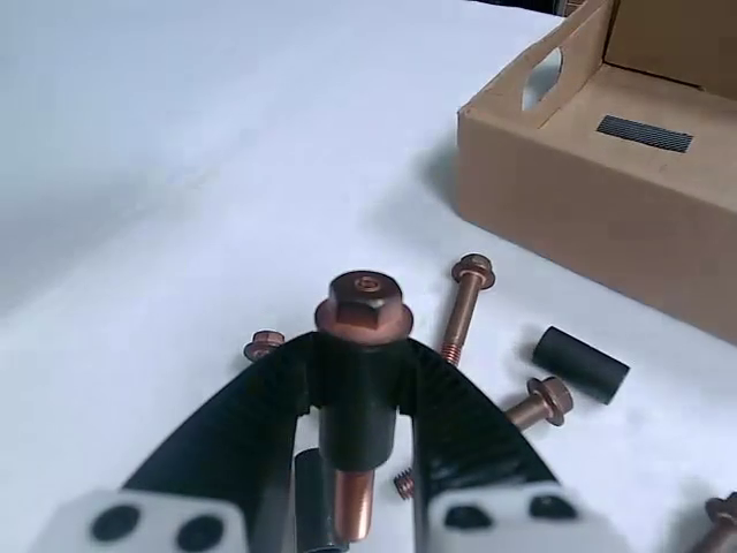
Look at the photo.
**From where this photo was taken, how far away is the held bolt near x=363, y=305, in cm? Leave out the unit.**
11.0

**Depth to the cardboard box near x=552, y=196, please. Measure in cm. Leave out the unit.**
22.7

**Which of the loose sleeves near x=580, y=363 and point x=408, y=262 is at the greater distance from the camera?**
point x=408, y=262

**Let me know the depth of the held sleeve near x=356, y=409. Measure in cm. Leave out the unit.**
11.8

**Depth reading at point x=131, y=168, in cm? Leave out the unit.**
33.7

**Work out how far point x=68, y=296 is from the camera's viewpoint. Measure in cm. Leave out the unit.**
27.1

